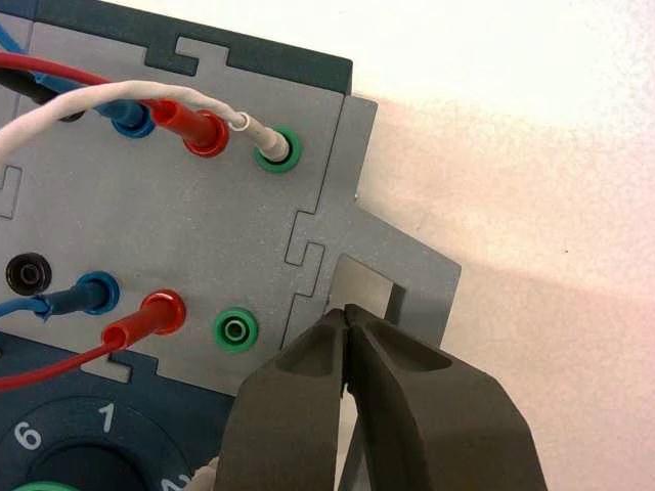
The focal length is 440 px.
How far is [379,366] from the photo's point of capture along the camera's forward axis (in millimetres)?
96

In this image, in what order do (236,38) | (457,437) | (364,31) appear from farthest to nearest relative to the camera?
1. (364,31)
2. (236,38)
3. (457,437)

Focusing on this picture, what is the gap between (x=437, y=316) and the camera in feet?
0.435

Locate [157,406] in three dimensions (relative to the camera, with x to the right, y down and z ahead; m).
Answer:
(-0.055, 0.052, 0.138)

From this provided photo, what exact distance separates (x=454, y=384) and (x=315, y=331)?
1.56 inches

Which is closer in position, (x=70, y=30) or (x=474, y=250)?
(x=70, y=30)

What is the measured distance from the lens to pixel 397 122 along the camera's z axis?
0.216m

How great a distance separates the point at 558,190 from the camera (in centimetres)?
21.5

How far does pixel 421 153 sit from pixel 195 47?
123mm

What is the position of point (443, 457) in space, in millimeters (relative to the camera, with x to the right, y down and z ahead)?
(19, 34, 70)

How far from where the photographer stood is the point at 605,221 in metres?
0.215

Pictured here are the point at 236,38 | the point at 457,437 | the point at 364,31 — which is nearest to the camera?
the point at 457,437

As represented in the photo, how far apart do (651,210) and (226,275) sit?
0.680 feet

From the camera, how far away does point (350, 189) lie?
131mm

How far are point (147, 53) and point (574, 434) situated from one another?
25.4cm

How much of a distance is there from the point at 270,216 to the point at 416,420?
0.254 feet

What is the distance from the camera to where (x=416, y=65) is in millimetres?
214

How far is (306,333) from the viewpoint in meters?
0.109

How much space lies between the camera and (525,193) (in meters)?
0.216

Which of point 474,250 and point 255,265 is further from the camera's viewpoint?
point 474,250

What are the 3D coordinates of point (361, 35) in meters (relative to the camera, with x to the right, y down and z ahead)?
(0.017, -0.104, 0.214)
